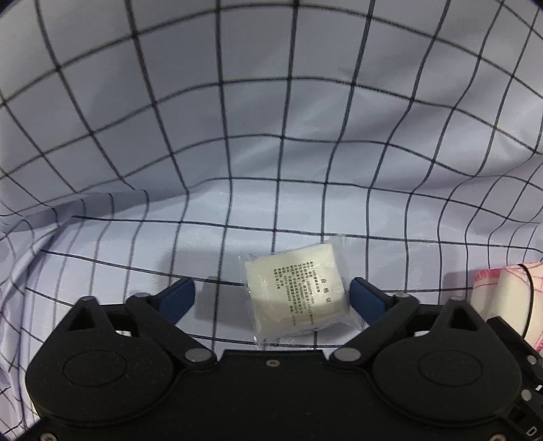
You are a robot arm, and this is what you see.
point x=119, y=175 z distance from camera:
5.9 inches
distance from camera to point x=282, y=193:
7.2 inches
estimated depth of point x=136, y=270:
6.4 inches
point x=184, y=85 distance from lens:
4.4 inches
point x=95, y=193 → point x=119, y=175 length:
1.4 inches
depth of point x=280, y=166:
6.9 inches
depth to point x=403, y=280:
6.6 inches
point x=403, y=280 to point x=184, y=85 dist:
7.5 inches
